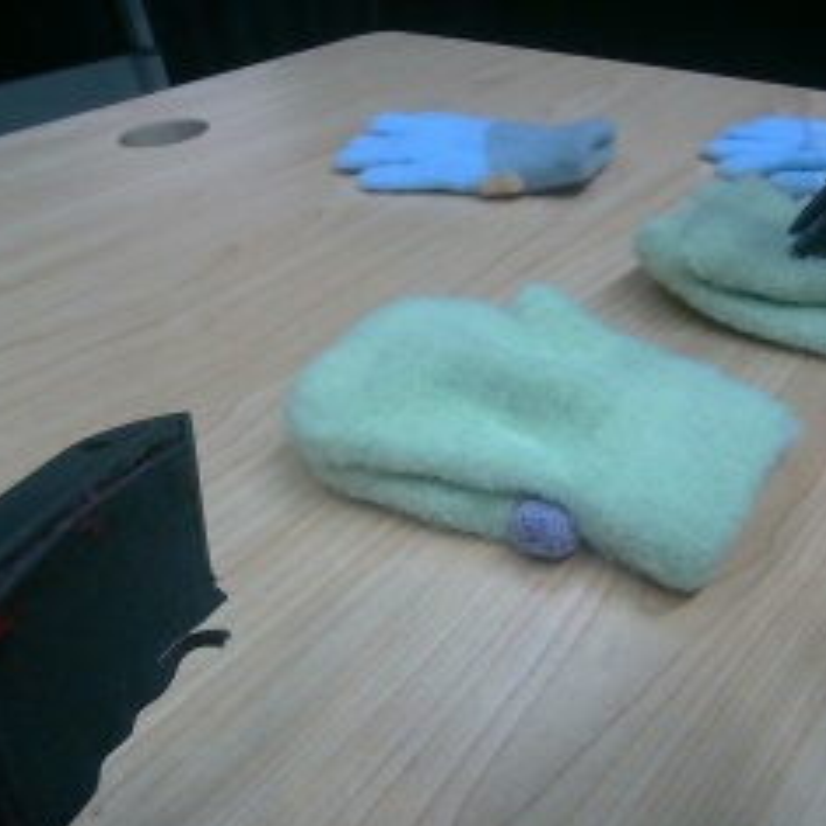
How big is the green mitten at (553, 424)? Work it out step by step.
True size ≈ 10.6 cm
Opposite edges: (328, 352), (758, 491)
Size in the image = sqrt((758 - 328)^2 + (491 - 352)^2) = 452 px
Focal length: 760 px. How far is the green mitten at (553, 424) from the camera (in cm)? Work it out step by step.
Depth = focal length * true size / size in the image = 760 * 10.6 / 452 = 17.8 cm
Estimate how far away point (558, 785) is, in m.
0.129
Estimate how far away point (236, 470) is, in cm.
19.7
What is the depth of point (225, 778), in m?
0.133
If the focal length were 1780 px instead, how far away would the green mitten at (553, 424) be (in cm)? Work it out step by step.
Depth = focal length * true size / size in the image = 1780 * 10.6 / 452 = 41.7 cm
